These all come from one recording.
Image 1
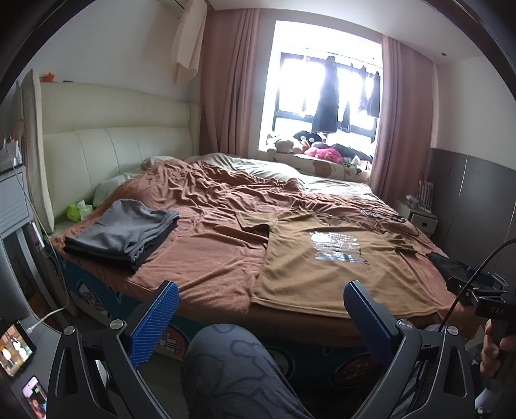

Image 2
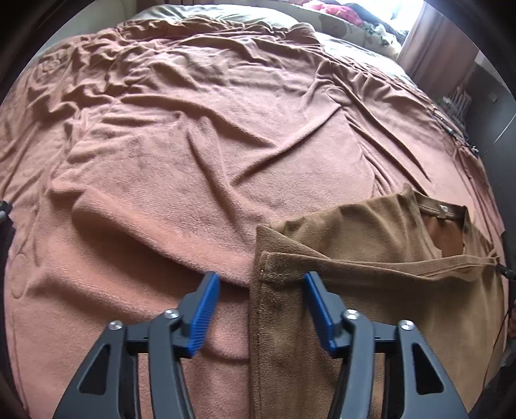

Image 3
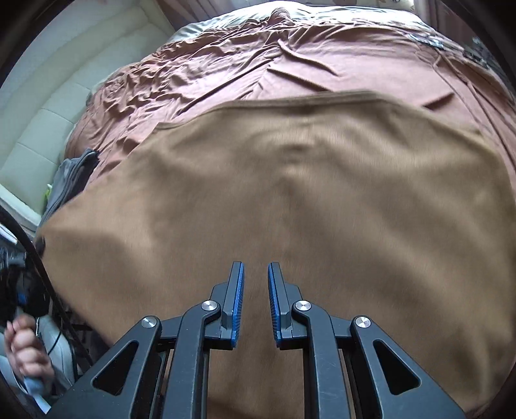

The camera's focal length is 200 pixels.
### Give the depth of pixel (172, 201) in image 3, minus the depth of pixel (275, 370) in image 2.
121mm.

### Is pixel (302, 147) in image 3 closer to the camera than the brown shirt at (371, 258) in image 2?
No.

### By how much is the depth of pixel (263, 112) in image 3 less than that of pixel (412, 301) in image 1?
179mm.

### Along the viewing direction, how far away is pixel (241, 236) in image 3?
170mm.

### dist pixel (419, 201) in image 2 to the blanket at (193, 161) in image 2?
273mm.

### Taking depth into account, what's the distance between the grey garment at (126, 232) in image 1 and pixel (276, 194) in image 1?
791mm.

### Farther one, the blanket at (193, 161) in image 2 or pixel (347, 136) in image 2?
Pixel (347, 136) in image 2.

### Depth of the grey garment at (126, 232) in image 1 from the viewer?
431mm.

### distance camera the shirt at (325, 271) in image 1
526mm.

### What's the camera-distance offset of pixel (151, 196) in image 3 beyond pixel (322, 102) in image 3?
33mm.

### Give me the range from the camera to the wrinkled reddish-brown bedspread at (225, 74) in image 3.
359mm.

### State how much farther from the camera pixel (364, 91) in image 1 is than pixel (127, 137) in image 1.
867mm.

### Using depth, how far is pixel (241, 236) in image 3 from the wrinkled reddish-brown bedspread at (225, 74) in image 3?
381mm.

